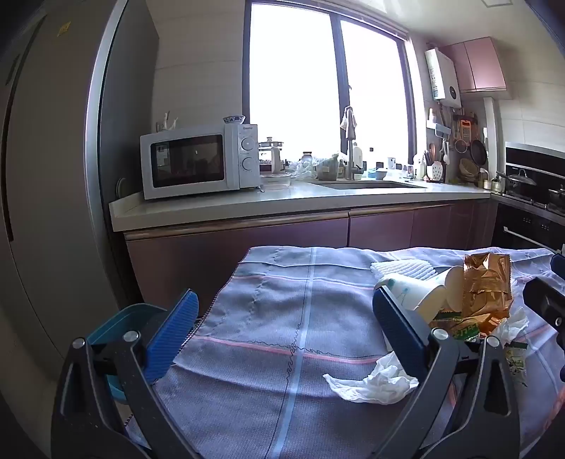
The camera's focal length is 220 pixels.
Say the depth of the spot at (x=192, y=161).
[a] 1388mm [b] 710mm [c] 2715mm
[b] 710mm
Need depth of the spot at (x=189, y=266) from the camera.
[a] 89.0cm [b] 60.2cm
[b] 60.2cm
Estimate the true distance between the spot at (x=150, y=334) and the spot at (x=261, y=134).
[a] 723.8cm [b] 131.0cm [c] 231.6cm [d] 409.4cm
[b] 131.0cm
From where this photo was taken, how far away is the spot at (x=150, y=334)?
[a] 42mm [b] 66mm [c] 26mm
[b] 66mm
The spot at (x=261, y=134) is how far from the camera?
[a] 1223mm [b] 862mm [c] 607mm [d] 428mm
[a] 1223mm
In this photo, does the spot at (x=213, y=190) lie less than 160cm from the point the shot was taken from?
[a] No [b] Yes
[b] Yes
